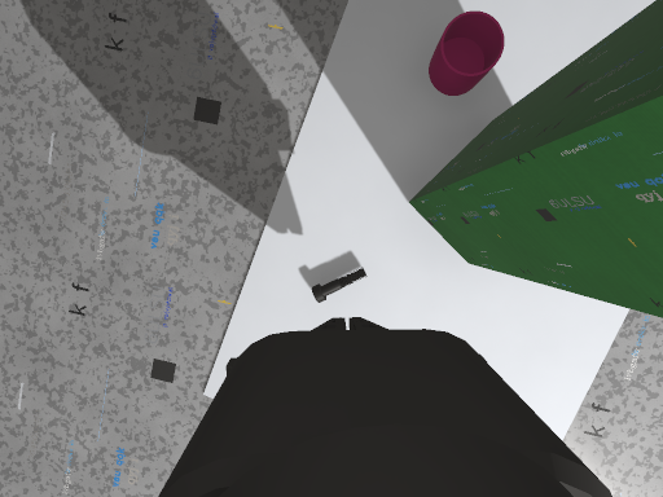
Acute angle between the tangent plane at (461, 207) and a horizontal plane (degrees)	90
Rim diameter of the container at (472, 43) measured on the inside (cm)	3.3
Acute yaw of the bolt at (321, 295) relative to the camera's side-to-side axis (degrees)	26
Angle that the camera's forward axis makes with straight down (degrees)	5
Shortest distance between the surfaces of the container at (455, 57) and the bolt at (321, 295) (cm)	12.8
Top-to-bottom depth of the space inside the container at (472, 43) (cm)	1.9
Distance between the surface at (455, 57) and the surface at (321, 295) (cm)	17.8
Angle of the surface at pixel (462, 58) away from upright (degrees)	90
